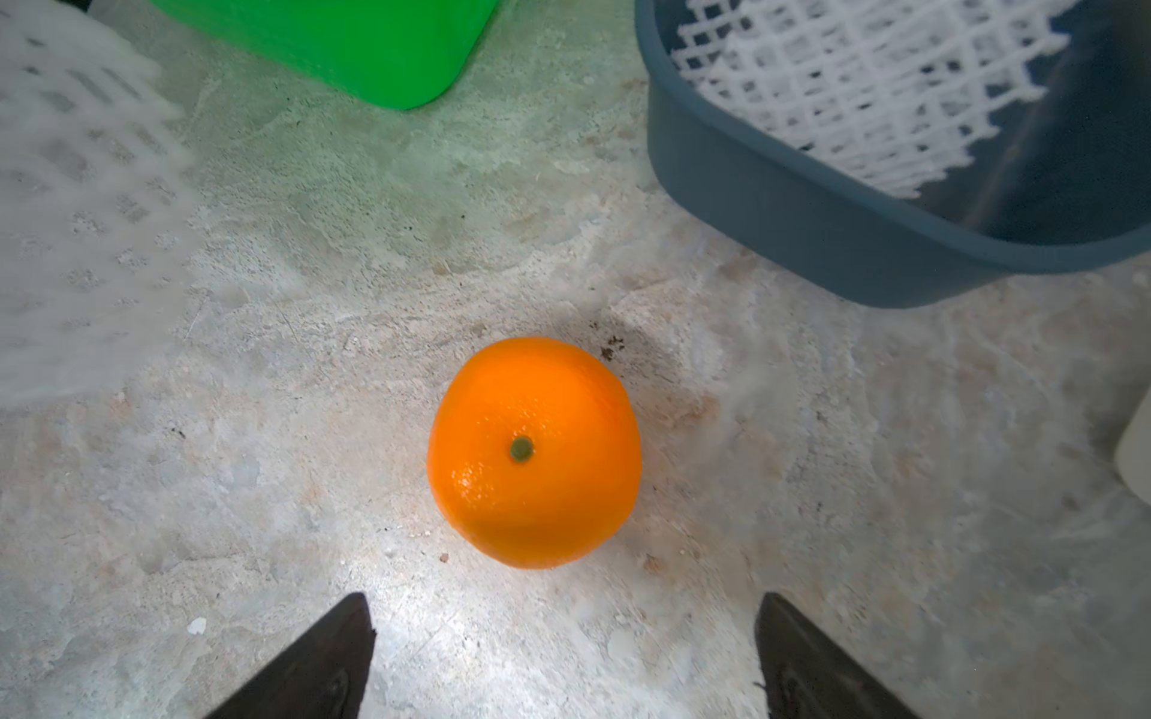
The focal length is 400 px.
Q: Estimate the orange's real width, not how big it looks in the image. [inches]
A: Maybe 2.8 inches.
Q: The orange is how far from the camera? [inches]
A: Depth: 4.9 inches.
Q: Tell me the distance from the viewpoint to the white perforated plastic basket near 98,238. [inches]
A: 9.1 inches from the camera.
